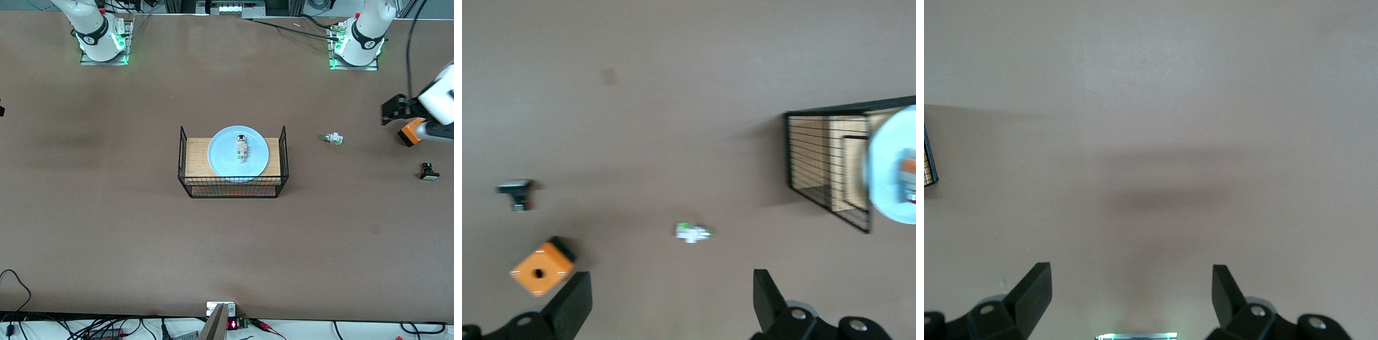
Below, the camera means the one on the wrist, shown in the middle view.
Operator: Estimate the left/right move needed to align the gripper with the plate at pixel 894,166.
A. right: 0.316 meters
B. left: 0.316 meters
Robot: A. right: 0.316 meters
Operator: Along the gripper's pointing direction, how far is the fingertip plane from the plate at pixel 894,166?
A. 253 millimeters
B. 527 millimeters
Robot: A. 253 millimeters
